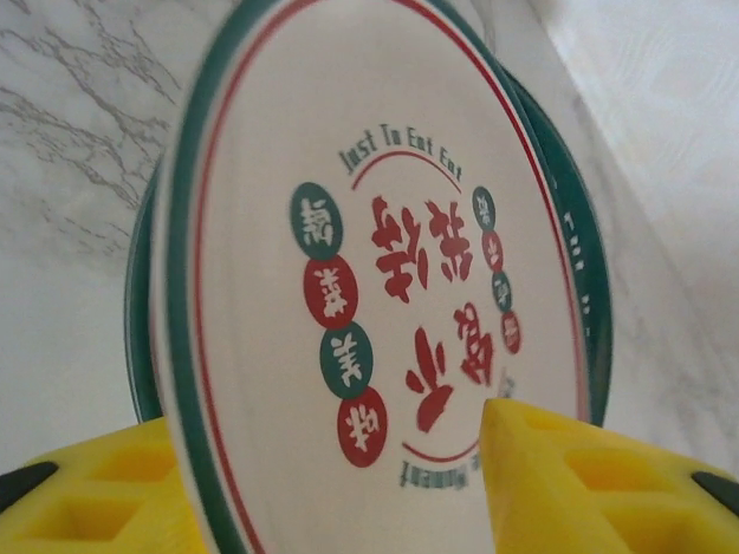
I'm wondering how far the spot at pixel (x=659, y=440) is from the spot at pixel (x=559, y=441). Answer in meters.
Approximately 0.280 meters.
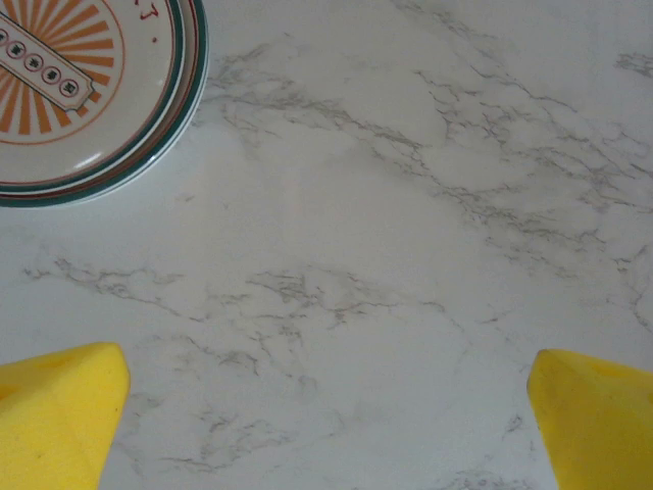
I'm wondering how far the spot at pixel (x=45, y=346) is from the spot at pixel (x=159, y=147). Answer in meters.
Approximately 0.144 meters.
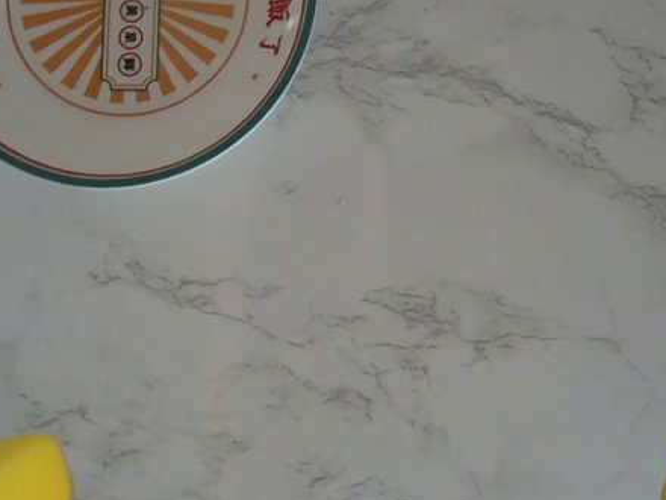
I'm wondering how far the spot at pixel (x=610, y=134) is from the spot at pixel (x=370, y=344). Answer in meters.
Approximately 0.165 meters.
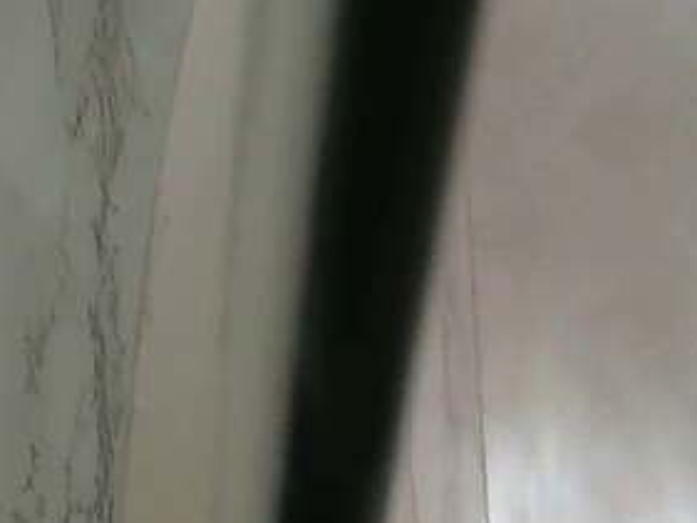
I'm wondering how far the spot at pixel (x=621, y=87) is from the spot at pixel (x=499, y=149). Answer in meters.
Approximately 0.042 meters.
